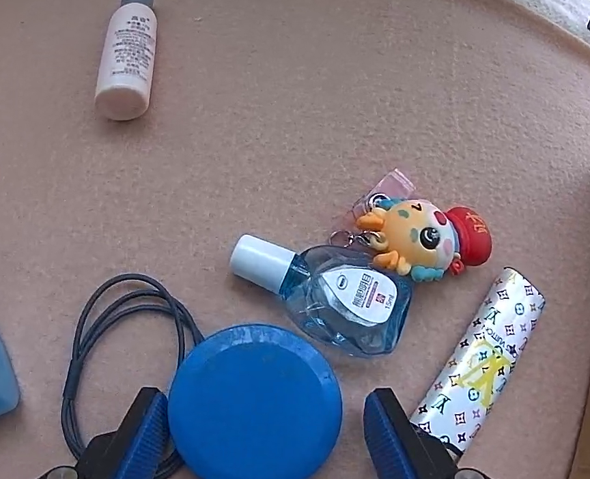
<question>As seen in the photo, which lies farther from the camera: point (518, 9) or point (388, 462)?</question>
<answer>Point (518, 9).</answer>
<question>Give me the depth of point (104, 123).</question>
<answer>14.5 cm.</answer>
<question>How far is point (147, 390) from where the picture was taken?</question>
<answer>10.6 cm.</answer>
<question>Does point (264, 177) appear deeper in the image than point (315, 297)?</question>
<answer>Yes.</answer>
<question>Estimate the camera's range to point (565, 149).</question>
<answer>17.5 cm.</answer>
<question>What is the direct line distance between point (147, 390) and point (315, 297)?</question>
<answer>5.5 cm.</answer>
